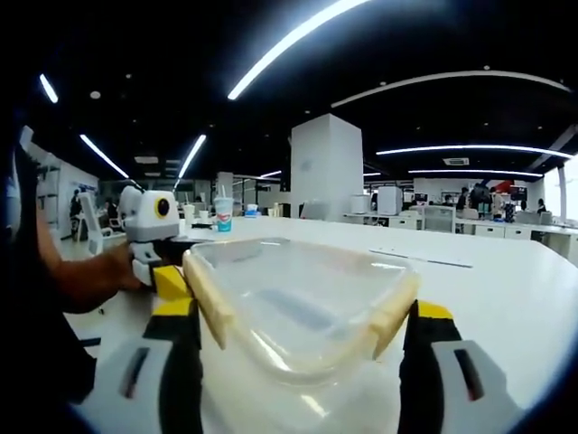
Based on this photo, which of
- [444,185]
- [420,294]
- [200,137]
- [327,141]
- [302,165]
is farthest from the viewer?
[444,185]

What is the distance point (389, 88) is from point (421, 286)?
2.965 m

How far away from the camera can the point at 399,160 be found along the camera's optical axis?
5206 mm

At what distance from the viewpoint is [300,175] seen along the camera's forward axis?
3.626 meters

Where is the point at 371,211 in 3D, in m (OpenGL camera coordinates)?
(1.128, 0.136, -2.818)

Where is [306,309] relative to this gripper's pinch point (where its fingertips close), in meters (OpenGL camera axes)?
(-0.003, -0.049, -0.076)

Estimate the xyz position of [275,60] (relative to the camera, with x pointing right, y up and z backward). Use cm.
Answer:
(-29.2, 192.0, -167.5)

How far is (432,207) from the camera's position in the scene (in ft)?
6.206

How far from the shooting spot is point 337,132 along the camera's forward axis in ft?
10.365

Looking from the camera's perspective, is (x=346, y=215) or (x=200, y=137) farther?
(x=200, y=137)

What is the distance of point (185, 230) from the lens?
85.8cm

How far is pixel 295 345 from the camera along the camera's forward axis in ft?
0.460

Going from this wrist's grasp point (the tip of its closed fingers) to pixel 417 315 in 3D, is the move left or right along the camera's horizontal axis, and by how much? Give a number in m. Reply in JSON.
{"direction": "right", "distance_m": 0.052}

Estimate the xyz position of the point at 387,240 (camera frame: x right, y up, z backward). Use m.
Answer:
(0.333, -0.076, -0.660)

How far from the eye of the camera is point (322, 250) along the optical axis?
0.713 feet

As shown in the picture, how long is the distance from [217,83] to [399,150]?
14.800ft

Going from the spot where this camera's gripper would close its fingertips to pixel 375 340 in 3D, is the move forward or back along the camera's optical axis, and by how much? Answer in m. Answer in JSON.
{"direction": "back", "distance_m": 0.058}

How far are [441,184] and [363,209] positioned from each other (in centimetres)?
444.9

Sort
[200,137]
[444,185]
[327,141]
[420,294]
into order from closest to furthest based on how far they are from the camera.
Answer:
[420,294] < [327,141] < [200,137] < [444,185]

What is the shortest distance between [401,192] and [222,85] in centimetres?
325.7

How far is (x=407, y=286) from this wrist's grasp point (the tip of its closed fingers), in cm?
6.4

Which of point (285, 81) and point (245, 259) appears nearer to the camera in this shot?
point (245, 259)

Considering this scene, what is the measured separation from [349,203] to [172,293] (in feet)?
11.199

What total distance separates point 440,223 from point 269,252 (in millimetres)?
2321

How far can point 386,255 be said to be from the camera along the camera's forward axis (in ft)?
1.488

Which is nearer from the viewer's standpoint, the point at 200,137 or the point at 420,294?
the point at 420,294

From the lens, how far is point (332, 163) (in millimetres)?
3078
